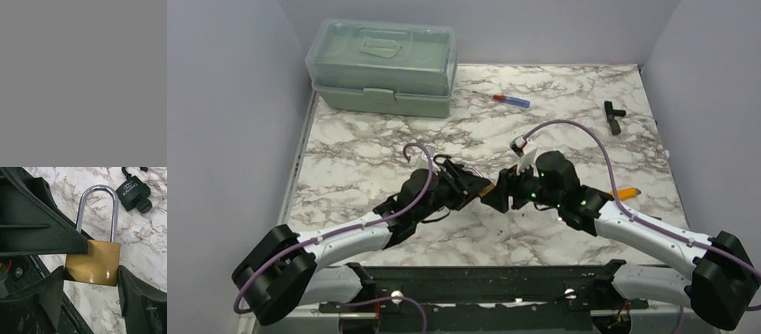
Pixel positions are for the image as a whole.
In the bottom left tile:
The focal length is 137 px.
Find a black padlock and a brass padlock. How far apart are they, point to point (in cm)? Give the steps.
Black padlock: pixel (132, 189), depth ≈ 25.7 cm
Brass padlock: pixel (94, 261), depth ≈ 13.9 cm
Difference in the image plane ≈ 14.4 cm
Depth difference = 25.7 − 13.9 = 11.8 cm
Straight-line distance = √(difference in the image plane² + depth difference²) = √(14.4² + 11.8²) = 18.6 cm
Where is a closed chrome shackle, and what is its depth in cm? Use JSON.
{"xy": [98, 187], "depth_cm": 15.8}
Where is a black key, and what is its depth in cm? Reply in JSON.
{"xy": [143, 206], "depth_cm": 25.2}
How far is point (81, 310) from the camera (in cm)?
29.8
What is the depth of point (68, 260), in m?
0.142
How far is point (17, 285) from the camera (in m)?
0.401
